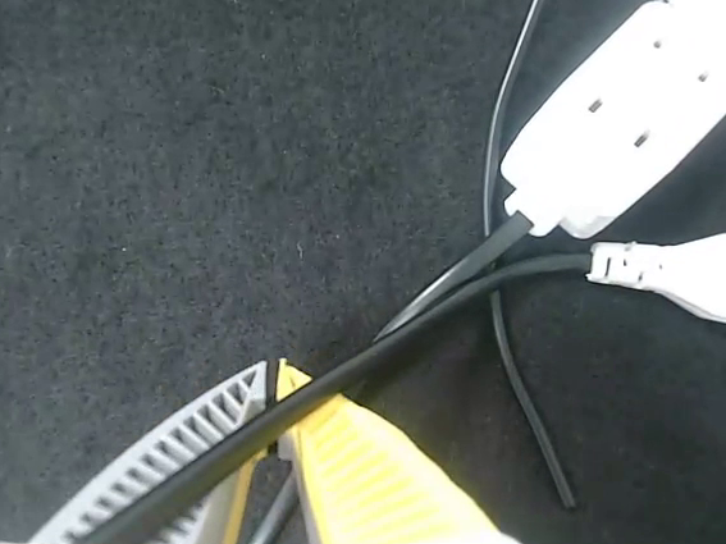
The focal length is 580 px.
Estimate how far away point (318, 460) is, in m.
0.101
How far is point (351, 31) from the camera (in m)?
0.156
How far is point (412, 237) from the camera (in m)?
0.145
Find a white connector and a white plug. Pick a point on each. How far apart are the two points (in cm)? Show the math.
White connector: at (684, 272), depth ≈ 13.0 cm
White plug: at (637, 108), depth ≈ 12.8 cm
Gap across the image ≈ 3.8 cm
Depth gap = 13.0 − 12.8 = 0.2 cm
Distance = √(gap across the image² + depth gap²) = √(3.8² + 0.2²) = 3.8 cm
